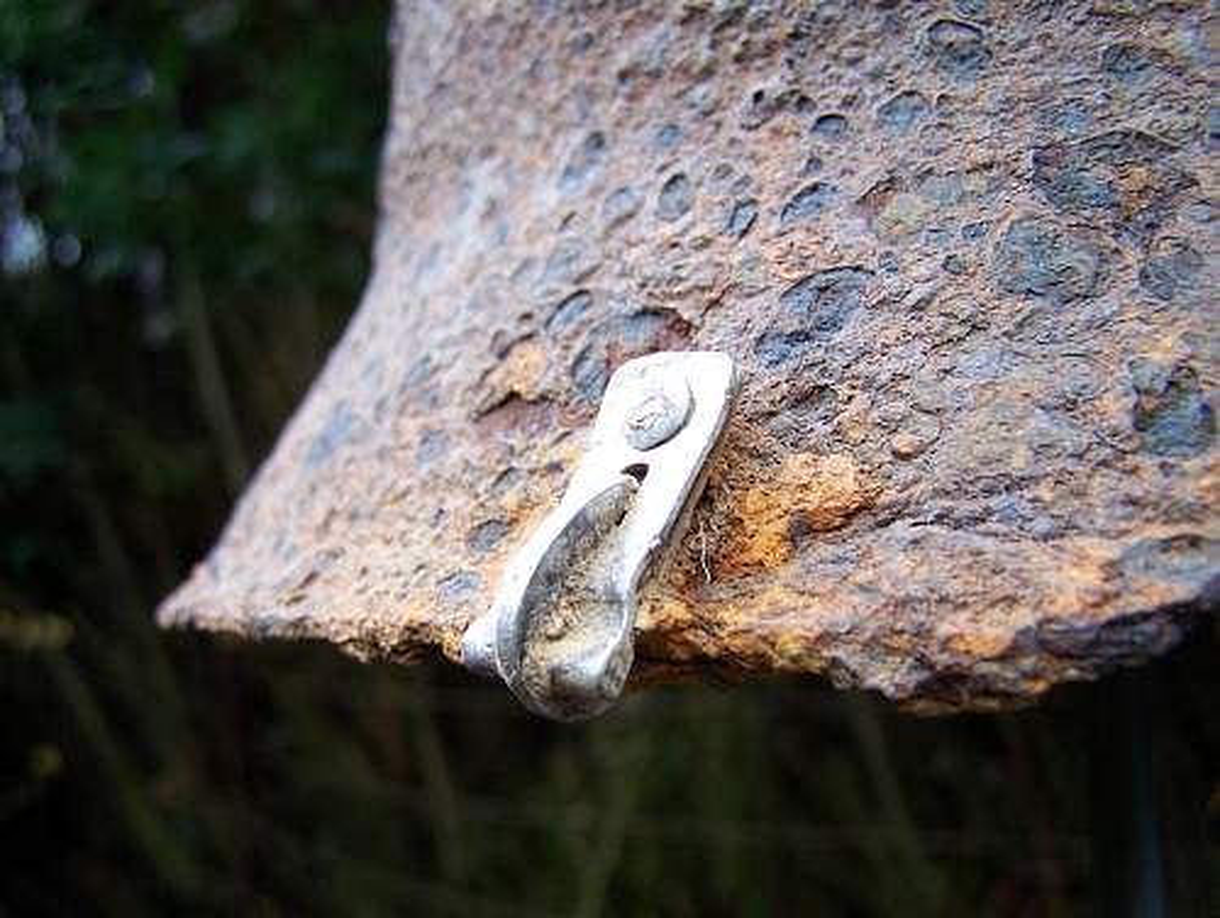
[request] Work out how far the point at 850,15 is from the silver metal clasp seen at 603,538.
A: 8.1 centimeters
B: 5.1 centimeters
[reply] A: 8.1 centimeters
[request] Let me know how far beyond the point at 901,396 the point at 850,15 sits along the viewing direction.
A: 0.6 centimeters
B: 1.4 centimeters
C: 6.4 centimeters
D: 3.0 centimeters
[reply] D: 3.0 centimeters
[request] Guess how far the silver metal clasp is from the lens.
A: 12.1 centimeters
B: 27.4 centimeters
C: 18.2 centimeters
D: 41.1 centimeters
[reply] C: 18.2 centimeters
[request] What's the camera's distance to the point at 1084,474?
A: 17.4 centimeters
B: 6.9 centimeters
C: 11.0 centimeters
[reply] A: 17.4 centimeters
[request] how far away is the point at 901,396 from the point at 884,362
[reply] 0.5 centimeters
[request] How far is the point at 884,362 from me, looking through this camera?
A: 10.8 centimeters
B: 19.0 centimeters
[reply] B: 19.0 centimeters
